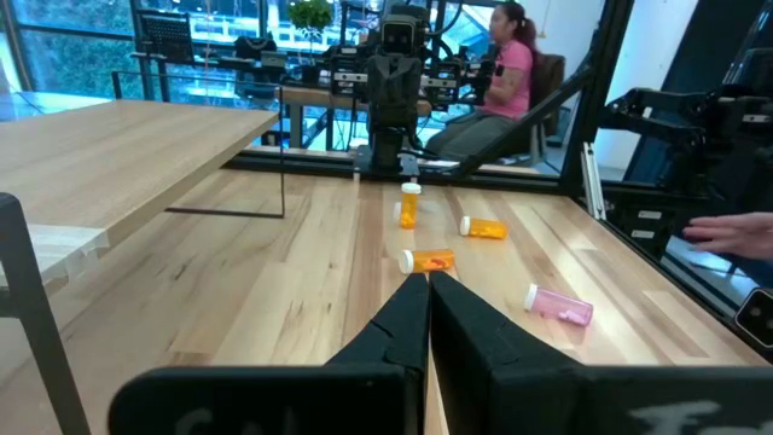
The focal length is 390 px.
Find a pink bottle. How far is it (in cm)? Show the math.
Position in the image: (546, 302)
Edges: (526, 295), (591, 318)
Span in pixels = sqrt((591 - 526)^2 + (318 - 295)^2) = 69 px
True span: about 6.6 cm
Depth = focal length * true span / span in pixels = 390 * 6.6 / 69 = 37.3 cm
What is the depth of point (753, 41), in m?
2.246
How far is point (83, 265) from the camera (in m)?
0.168
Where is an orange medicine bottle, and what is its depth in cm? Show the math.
Position in the image: (406, 209)
Edges: (403, 227), (410, 183)
Span in pixels = sqrt((410 - 403)^2 + (227 - 183)^2) = 45 px
True span: about 6.5 cm
Depth = focal length * true span / span in pixels = 390 * 6.5 / 45 = 56.3 cm
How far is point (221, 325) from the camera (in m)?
0.350
